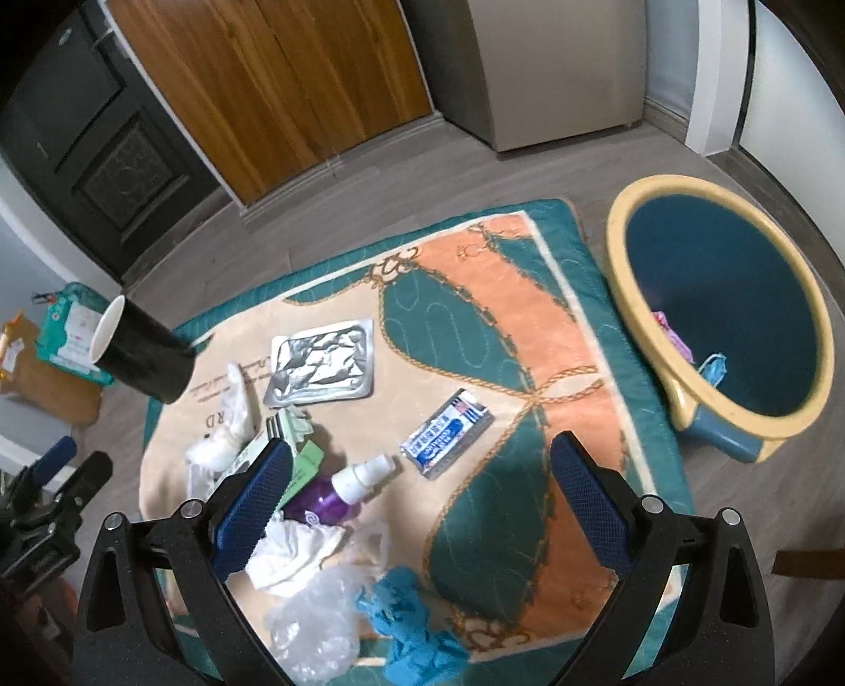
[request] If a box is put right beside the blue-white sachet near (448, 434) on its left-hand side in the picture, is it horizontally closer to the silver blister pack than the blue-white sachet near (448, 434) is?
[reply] yes
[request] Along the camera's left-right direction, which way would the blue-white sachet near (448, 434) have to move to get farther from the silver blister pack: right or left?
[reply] right
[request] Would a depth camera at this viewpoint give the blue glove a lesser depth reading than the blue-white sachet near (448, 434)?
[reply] yes
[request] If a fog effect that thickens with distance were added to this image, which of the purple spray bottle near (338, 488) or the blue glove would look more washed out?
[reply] the purple spray bottle
